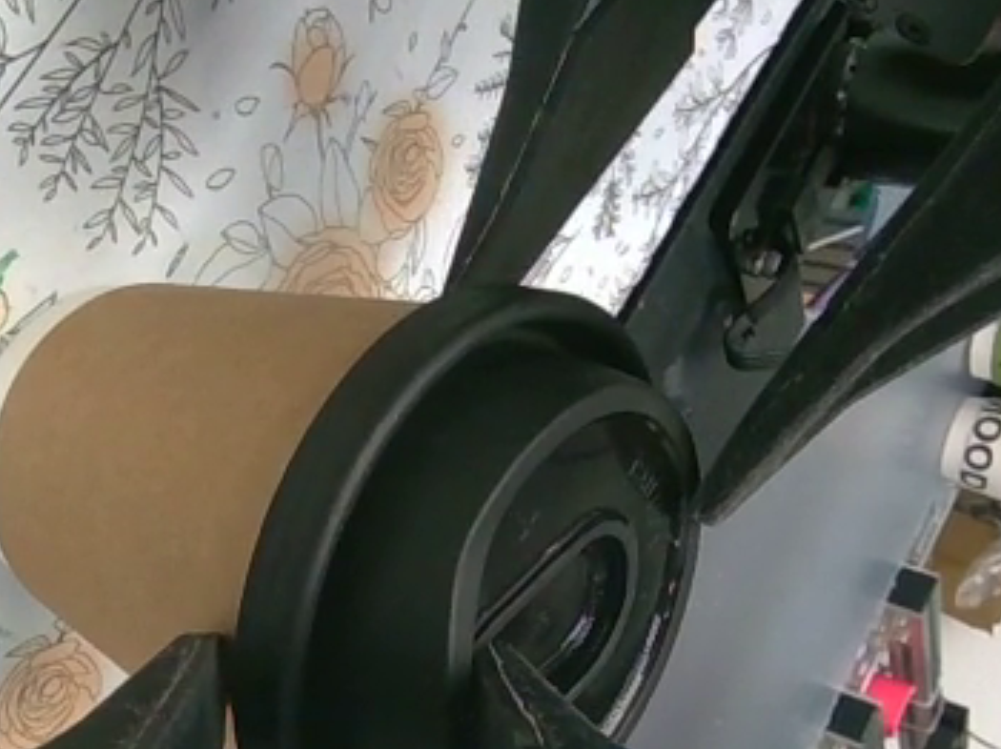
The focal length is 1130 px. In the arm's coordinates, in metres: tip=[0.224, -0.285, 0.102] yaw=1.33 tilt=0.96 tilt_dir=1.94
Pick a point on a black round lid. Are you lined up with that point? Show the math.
Black round lid: pixel (493, 484)
Spot straight below the gripper: (32, 525)
Error right in the picture ≈ 0.006 m
Error up in the picture ≈ 0.028 m
Picture right, in the arm's axes = (cos(yaw), sin(yaw)) = (cos(1.33), sin(1.33)) = (0.238, 0.971)
Picture up, in the arm's axes = (-sin(yaw), cos(yaw)) = (-0.971, 0.238)
Move = error right · picture right + error up · picture up = 0.006 · (0.238, 0.971) + 0.028 · (-0.971, 0.238) = (-0.026, 0.012) m
New position = tip + move = (0.224, -0.285) + (-0.026, 0.012) = (0.198, -0.273) m
Length of the move = √((-0.026)² + 0.012²) = 0.029 m
Lined up (within 0.02 m)? 0.029 ≥ 0.02, so no
